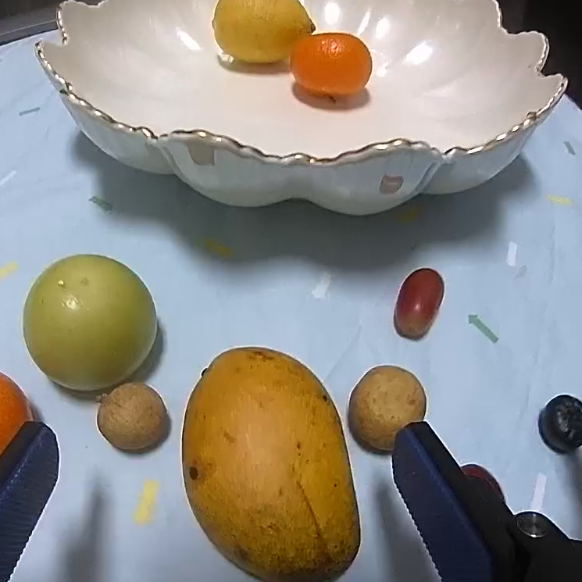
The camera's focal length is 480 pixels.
Prompt: Determine whether the green fruit near x=89, y=314 is narrower than 3 centimetres.
Response: No

Prompt: how far the lemon near x=258, y=22 from the green fruit near x=89, y=314
Response: Around 21.2 centimetres

Prompt: Checking: how far is the lemon near x=258, y=22 from my camera right now?
Response: Around 25.4 centimetres

Prompt: ok so the green fruit near x=89, y=314 and the white scalloped bowl, which one is further away from the camera in this shot
Response: The white scalloped bowl

